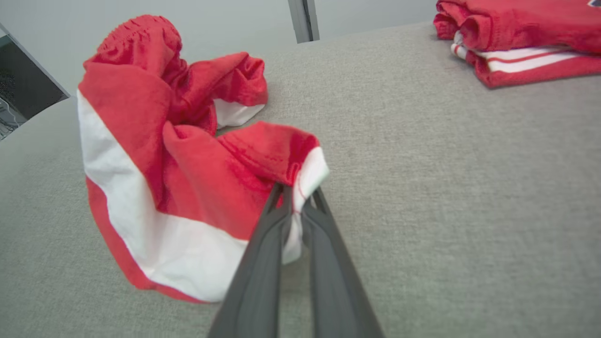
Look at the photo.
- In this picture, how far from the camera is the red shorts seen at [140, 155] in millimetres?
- 117 millimetres
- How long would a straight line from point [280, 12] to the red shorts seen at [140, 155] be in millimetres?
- 605 millimetres
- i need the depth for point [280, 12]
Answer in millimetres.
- 579 millimetres
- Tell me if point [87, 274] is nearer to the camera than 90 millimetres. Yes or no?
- No
